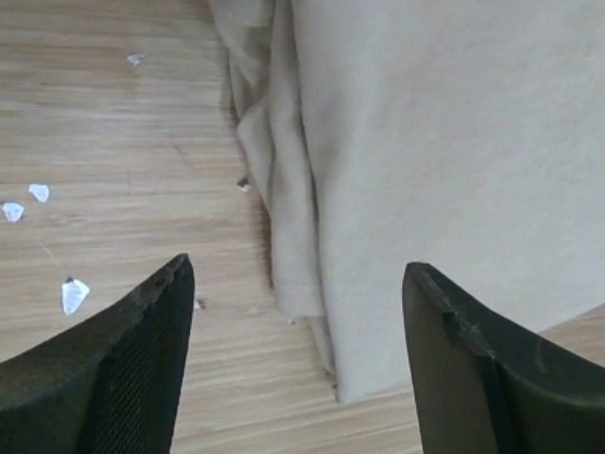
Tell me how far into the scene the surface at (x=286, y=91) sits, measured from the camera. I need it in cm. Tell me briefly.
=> I'd say 19.1 cm.
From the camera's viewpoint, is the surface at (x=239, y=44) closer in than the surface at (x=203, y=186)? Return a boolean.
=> true
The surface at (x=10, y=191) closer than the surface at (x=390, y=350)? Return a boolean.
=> true
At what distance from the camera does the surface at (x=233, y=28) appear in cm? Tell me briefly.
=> I'd estimate 17.5 cm.
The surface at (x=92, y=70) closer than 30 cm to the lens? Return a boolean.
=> true
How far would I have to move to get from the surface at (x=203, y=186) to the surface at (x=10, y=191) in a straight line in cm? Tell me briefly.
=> About 6.0 cm apart.
